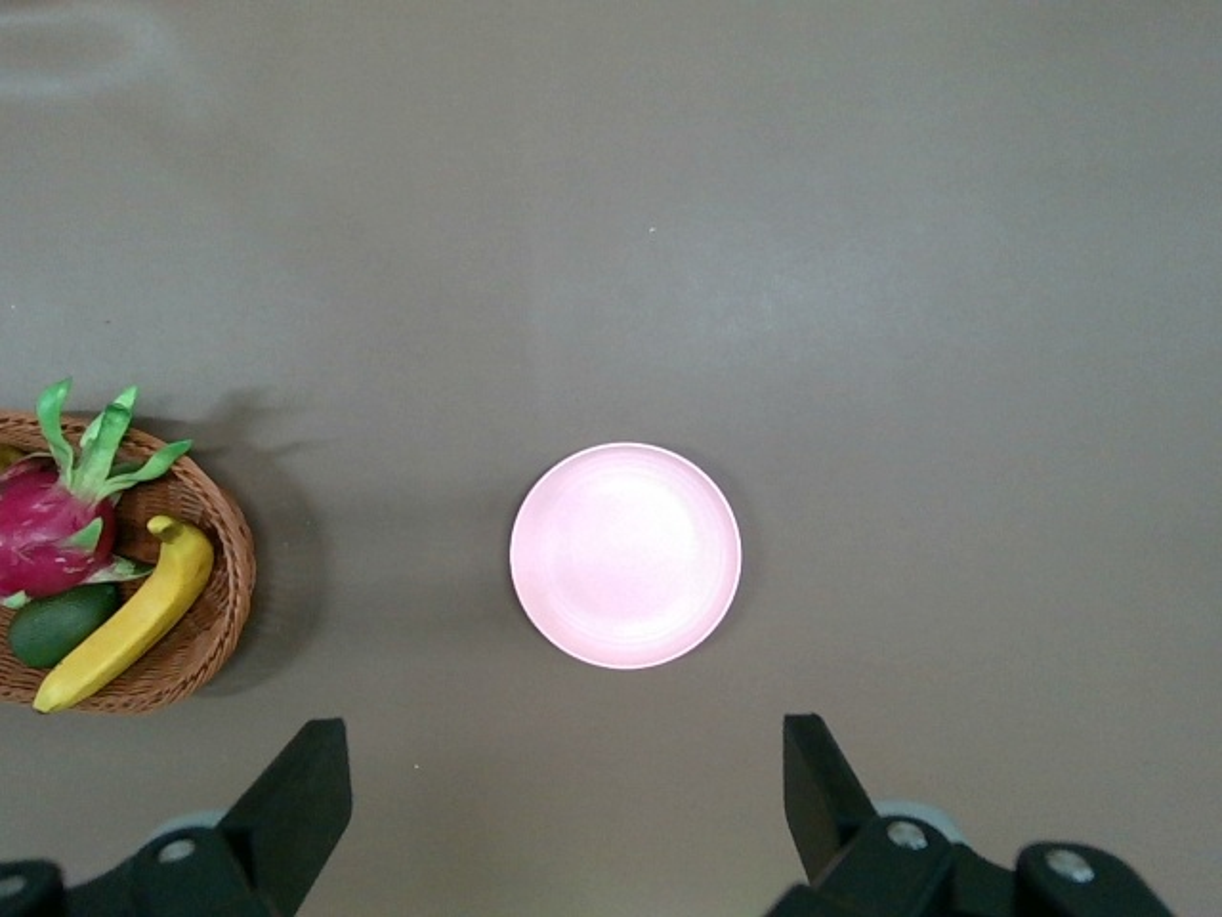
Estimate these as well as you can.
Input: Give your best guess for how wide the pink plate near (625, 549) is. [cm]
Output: 19.7 centimeters.
